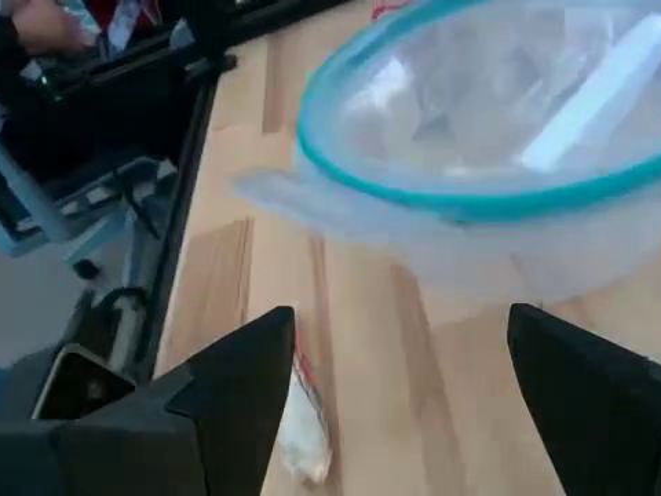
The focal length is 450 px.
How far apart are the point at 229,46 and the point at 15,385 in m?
0.412

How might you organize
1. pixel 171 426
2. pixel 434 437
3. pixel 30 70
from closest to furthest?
1. pixel 171 426
2. pixel 434 437
3. pixel 30 70

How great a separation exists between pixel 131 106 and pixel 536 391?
55.4cm

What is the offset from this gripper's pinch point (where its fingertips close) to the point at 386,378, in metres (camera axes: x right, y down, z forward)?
(0.004, 0.033, 0.068)

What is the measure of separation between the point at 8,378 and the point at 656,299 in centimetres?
24.7

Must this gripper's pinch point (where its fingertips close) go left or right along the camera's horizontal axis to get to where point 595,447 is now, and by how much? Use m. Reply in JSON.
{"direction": "right", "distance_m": 0.026}

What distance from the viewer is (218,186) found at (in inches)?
12.56

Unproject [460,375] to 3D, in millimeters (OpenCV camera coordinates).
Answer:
(49, 48, 164)

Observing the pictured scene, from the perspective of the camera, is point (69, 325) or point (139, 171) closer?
point (69, 325)

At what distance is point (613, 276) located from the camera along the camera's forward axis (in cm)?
16.6

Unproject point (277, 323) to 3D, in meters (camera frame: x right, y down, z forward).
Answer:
(-0.011, 0.016, 0.094)

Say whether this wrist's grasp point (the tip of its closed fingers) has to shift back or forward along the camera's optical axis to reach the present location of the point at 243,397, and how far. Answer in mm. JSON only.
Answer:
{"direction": "back", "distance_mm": 35}

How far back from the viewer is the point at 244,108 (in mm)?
386

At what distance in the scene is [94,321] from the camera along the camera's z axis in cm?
21.6

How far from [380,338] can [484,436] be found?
0.190 feet

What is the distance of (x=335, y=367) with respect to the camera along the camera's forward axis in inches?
7.41

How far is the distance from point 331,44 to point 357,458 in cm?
36.0

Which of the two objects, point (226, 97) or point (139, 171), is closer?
point (226, 97)

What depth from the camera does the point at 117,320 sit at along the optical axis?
0.768 ft

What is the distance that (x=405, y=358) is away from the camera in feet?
0.584

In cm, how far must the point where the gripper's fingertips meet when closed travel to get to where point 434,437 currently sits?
6.8

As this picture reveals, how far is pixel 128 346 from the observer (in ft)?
0.768

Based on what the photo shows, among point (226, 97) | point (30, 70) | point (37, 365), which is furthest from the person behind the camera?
point (30, 70)

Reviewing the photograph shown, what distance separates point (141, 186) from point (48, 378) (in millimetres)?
1061

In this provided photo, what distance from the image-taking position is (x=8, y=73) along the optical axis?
50.8 cm

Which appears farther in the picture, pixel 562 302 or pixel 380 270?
pixel 380 270

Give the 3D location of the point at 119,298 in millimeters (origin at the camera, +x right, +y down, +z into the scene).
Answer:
(-112, 27, 246)
